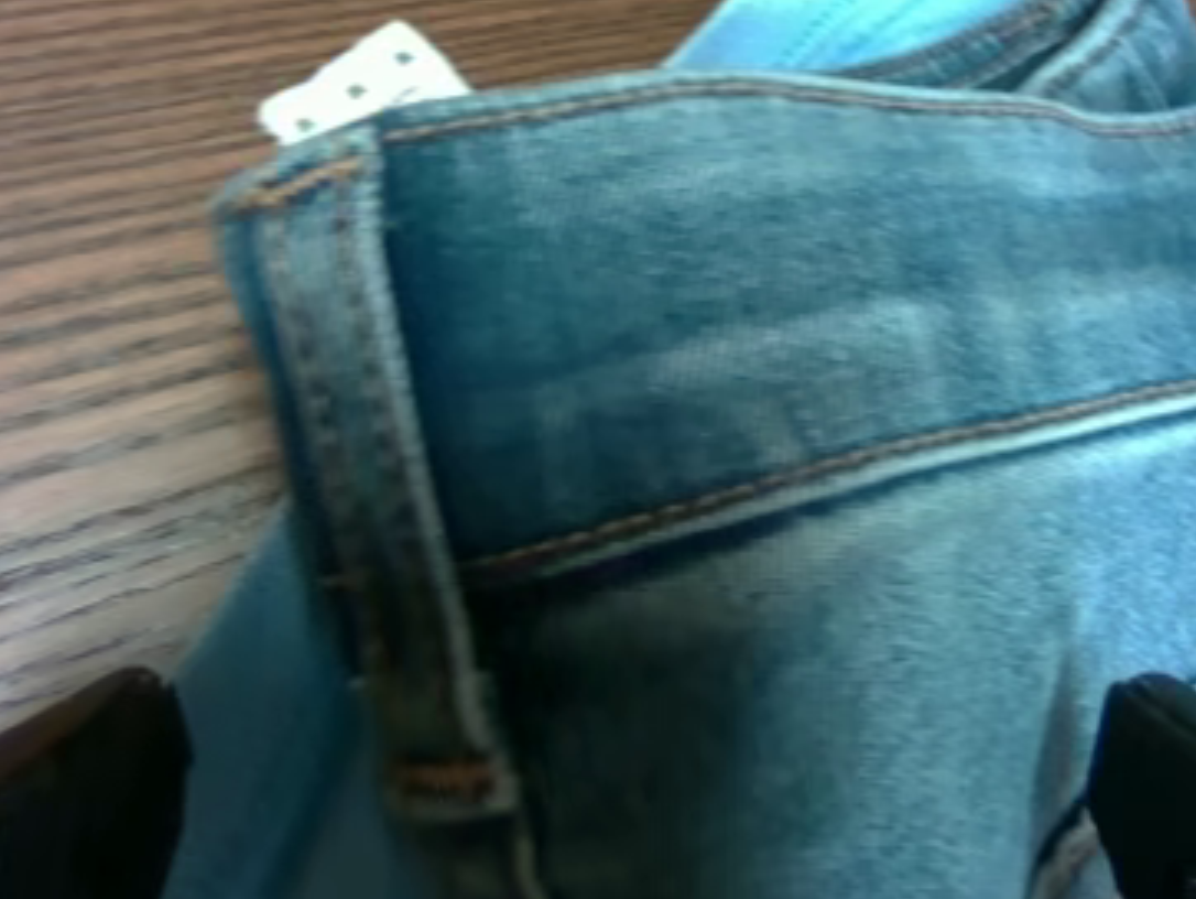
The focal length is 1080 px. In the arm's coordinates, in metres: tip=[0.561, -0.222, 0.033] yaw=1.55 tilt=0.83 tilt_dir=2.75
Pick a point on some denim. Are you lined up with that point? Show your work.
Denim: pixel (857, 408)
Spot straight below the gripper: (636, 729)
Gap right in the picture ≈ 0.010 m
Gap up in the picture ≈ 0.025 m
Picture right, in the arm's axes = (cos(yaw), sin(yaw)) = (cos(1.55), sin(1.55)) = (0.021, 1.000)
Picture up, in the arm's axes = (-sin(yaw), cos(yaw)) = (-1.000, 0.021)
Move = gap right · picture right + gap up · picture up = 0.010 · (0.021, 1.000) + 0.025 · (-1.000, 0.021) = (-0.025, 0.011) m
Goal = tip + move = (0.561, -0.222) + (-0.025, 0.011) = (0.536, -0.211) m
Distance to move = √((-0.025)² + 0.011²) = 0.027 m
Lined up (within 0.02 m)? 0.027 ≥ 0.02, so no
